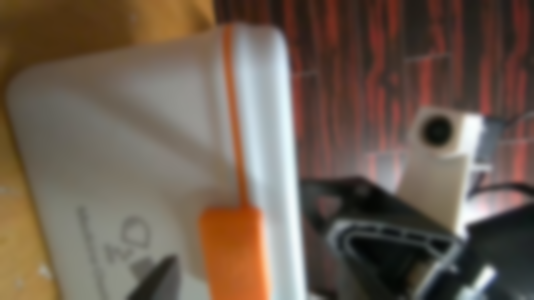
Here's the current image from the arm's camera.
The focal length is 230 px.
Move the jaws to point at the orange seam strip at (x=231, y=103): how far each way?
left by 1.0cm / up by 5.7cm

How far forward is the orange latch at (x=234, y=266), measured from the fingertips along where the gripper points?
0.9cm

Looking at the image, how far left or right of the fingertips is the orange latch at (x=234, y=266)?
left by 0.9cm

